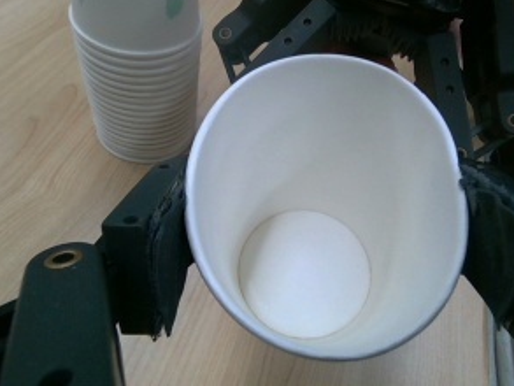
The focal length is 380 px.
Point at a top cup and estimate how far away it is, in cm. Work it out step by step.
Pixel: (134, 0)
Edges: (72, 9), (197, 9)
Size in pixels = 197 − 72 = 125 px
True size ≈ 6.2 cm
Distance = focal length × true size ÷ size in pixels = 380 × 6.2 ÷ 125 = 18.8 cm
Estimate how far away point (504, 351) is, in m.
0.244
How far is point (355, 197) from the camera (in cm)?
12.4
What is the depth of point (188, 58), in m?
0.225
